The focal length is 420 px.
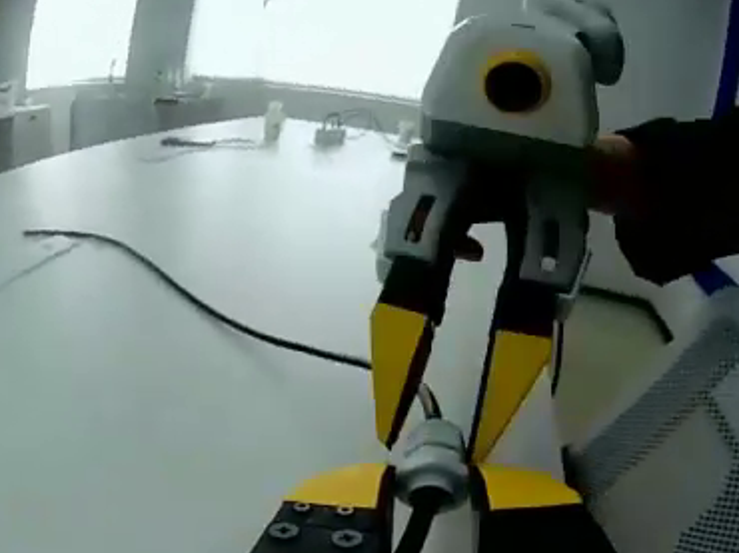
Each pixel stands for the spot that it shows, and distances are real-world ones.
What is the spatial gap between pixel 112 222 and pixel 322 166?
0.58 meters

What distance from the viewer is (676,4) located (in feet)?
4.85

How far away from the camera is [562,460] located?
0.27 m

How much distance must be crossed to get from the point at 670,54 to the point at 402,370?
97.39 inches

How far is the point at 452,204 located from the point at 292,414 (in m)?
0.18

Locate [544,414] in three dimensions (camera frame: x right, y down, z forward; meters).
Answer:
(0.134, 0.109, 0.298)

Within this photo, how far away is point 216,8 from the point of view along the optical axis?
2297mm

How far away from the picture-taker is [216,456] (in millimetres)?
235

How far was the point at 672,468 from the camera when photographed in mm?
187

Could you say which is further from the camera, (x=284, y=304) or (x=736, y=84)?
(x=736, y=84)

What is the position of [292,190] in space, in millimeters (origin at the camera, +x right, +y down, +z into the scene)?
(-148, -161, 782)

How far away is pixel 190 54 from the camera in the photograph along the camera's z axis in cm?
242.0

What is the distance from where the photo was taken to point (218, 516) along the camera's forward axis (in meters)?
0.20

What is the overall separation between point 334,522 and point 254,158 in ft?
3.44

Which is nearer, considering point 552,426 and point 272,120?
point 552,426

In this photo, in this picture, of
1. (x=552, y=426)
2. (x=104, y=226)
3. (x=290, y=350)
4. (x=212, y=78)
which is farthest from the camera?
(x=212, y=78)

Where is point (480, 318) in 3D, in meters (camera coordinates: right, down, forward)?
(0.116, 0.044, 0.432)

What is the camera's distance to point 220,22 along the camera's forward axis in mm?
2327

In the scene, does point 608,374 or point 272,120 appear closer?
point 272,120

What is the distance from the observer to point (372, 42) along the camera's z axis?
84.83 inches

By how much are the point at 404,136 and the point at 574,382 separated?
1252mm

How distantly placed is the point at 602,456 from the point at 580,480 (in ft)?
0.08

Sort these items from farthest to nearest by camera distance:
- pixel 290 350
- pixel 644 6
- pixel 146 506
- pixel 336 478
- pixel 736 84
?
pixel 644 6 > pixel 736 84 > pixel 290 350 > pixel 146 506 > pixel 336 478
